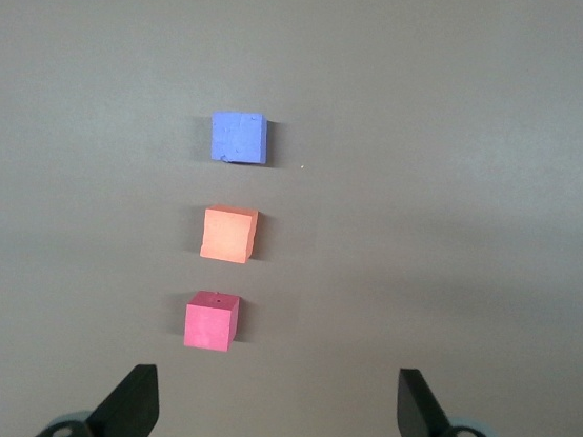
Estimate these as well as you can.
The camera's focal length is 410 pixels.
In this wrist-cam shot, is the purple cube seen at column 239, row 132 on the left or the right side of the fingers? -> left
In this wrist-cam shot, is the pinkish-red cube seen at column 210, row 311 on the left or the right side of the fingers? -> left
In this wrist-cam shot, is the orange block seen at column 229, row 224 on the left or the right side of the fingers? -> left
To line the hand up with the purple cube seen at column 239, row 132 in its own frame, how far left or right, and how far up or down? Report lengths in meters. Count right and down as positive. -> (-0.070, -0.161)
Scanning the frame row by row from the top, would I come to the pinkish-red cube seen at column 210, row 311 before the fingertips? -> yes
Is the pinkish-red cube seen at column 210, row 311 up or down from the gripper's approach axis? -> down
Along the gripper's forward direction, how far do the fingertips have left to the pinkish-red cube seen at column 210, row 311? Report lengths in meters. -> 0.369
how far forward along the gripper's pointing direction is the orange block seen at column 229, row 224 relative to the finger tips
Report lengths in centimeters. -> 35.8
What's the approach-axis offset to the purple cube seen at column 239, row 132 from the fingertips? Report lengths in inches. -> 13.8
